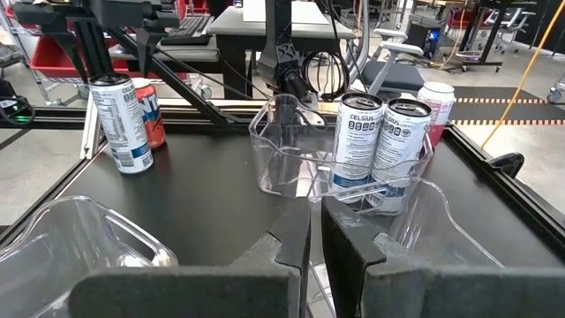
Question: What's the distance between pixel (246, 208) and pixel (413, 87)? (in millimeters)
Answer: 1789 millimeters

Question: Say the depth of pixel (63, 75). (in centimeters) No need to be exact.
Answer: 233 centimeters

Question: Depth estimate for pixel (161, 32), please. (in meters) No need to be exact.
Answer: 0.41 meters

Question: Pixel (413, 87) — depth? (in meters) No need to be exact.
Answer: 1.87 meters

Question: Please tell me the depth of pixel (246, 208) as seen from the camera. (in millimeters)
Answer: 427 millimeters

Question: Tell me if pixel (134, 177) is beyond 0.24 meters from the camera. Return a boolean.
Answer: true

